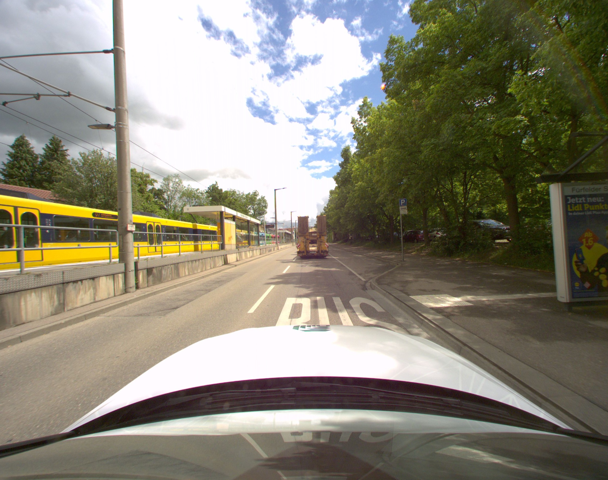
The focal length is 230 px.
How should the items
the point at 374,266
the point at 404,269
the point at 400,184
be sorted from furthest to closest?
the point at 400,184 → the point at 374,266 → the point at 404,269

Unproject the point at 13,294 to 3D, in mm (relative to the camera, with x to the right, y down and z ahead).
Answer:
(-5134, 954, 3966)

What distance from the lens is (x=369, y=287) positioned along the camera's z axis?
749 cm

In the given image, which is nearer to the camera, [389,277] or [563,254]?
[563,254]

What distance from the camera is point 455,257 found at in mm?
12687

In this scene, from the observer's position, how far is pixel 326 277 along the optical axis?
931 cm

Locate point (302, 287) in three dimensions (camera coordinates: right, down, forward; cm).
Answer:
(-18, 159, 745)

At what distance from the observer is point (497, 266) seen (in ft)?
29.7

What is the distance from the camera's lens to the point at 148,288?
23.6ft

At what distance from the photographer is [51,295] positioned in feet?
14.9

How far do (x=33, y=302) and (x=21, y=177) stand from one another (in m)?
42.3

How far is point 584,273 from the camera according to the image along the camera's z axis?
3.86 m

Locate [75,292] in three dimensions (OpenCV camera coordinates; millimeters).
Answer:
(-5105, 1177, 4999)

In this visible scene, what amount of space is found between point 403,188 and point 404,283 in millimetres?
9208

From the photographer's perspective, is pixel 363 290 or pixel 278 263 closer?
pixel 363 290

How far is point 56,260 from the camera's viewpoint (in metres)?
9.55

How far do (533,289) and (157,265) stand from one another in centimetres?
1065

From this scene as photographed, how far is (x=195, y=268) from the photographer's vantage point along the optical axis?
1024 cm

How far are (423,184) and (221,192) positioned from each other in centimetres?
4127

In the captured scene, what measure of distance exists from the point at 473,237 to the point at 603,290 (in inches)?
453

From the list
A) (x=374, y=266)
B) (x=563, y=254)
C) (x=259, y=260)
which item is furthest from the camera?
(x=259, y=260)

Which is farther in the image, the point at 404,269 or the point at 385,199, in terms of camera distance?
the point at 385,199

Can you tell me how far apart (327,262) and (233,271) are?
645 centimetres
